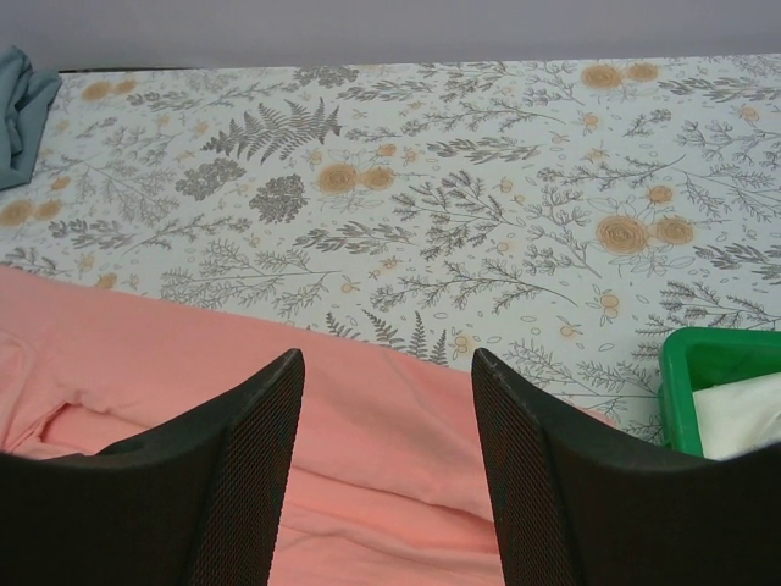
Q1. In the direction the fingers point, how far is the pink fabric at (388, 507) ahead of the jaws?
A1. ~1.4 centimeters

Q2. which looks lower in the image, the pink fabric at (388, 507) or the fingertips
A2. the pink fabric at (388, 507)

